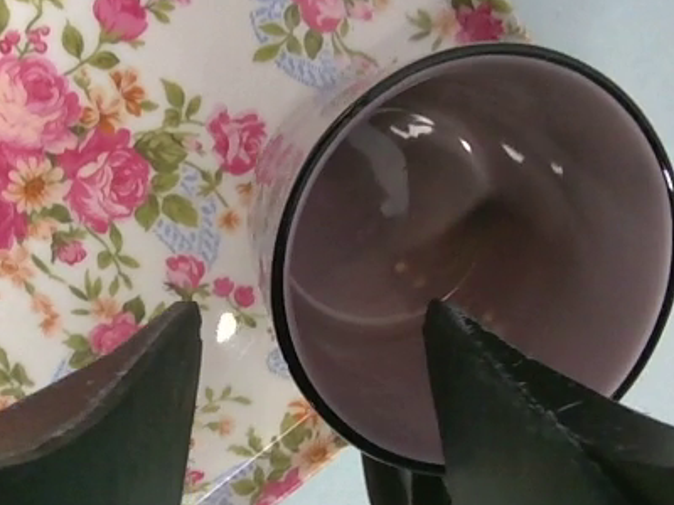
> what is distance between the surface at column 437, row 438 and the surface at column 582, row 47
approx. 0.145 meters
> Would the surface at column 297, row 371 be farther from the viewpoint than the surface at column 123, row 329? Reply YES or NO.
NO
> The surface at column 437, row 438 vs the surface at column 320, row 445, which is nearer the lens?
the surface at column 437, row 438
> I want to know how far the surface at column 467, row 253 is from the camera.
approx. 0.215 meters
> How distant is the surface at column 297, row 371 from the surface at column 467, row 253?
approx. 0.102 meters
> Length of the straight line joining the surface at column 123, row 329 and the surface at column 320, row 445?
approx. 0.075 meters
